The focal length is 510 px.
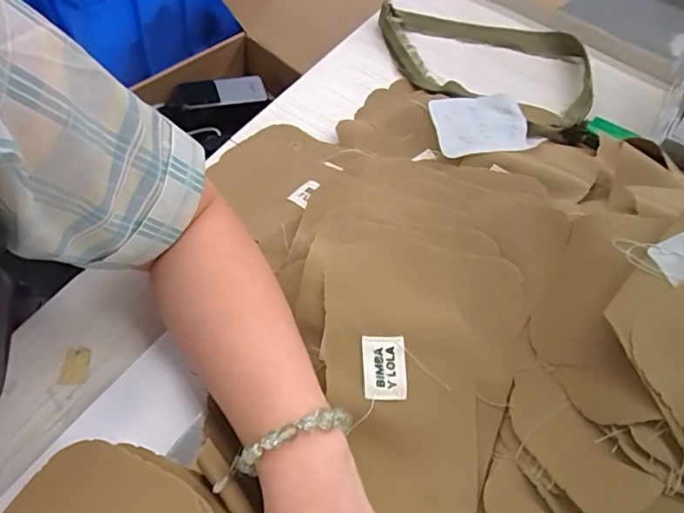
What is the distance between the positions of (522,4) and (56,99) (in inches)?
24.00

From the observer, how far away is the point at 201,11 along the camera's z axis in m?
0.82

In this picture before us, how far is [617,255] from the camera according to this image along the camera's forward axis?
0.988 ft

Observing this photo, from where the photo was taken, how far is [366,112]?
0.51 m

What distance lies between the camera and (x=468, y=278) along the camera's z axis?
0.36 m

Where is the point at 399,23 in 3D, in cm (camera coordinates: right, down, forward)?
(6.7, -27.1, 59.1)

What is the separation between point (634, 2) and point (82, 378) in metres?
1.05

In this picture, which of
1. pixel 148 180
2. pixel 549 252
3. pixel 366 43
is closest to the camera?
pixel 148 180

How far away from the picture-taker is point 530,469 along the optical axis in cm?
30.0

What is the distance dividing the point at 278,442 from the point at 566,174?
32.6cm

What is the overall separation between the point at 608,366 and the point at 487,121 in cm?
25.4

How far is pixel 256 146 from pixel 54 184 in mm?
254

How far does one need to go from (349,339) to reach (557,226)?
16.5 centimetres

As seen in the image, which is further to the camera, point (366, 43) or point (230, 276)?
point (366, 43)

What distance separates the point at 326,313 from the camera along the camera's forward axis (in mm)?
326

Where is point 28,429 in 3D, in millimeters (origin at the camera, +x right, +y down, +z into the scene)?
(-199, 110, 320)

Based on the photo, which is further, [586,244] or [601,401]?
[586,244]

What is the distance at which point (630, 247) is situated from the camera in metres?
0.30

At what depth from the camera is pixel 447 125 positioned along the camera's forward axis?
44.7 centimetres

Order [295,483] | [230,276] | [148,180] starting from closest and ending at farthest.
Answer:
[295,483]
[148,180]
[230,276]

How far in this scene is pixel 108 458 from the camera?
27.6cm

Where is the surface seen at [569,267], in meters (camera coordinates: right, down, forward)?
(0.145, 0.007, 0.322)

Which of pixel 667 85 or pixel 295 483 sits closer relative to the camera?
pixel 295 483
